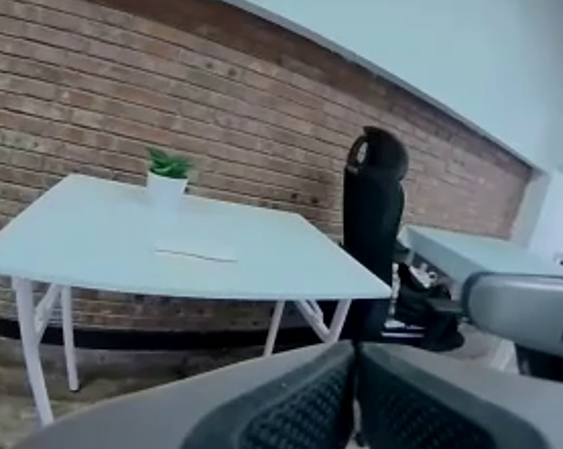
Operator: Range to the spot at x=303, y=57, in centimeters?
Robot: That's 116.2 cm.
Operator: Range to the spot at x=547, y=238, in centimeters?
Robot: That's 223.4 cm.
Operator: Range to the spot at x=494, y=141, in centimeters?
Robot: That's 163.4 cm.
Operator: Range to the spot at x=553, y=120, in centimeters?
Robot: That's 179.3 cm.
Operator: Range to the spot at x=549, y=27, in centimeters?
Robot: That's 143.9 cm.
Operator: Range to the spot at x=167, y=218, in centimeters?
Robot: That's 80.1 cm.
